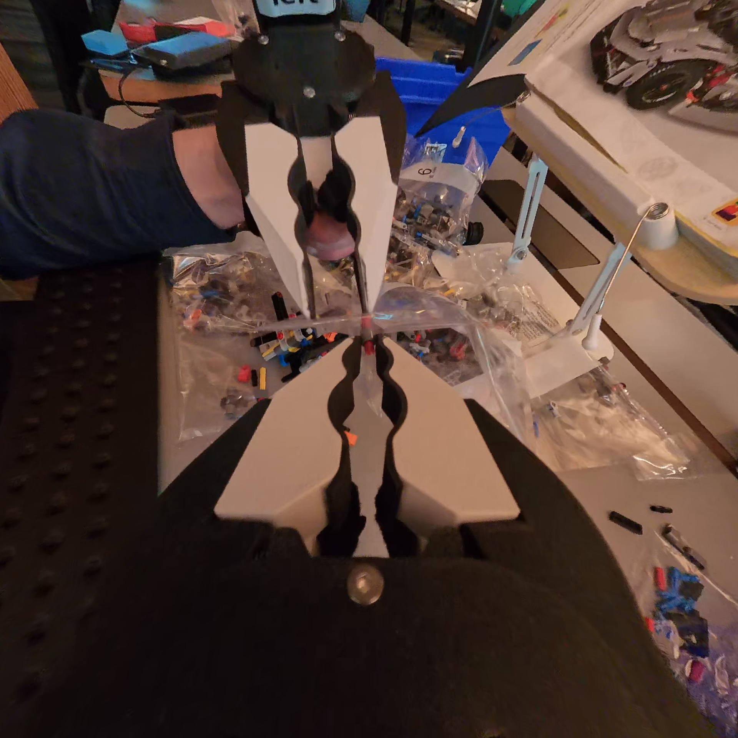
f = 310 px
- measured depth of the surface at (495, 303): 382 mm
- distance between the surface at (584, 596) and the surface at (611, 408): 324 mm
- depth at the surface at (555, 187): 1685 mm
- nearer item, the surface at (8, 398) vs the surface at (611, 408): the surface at (8, 398)
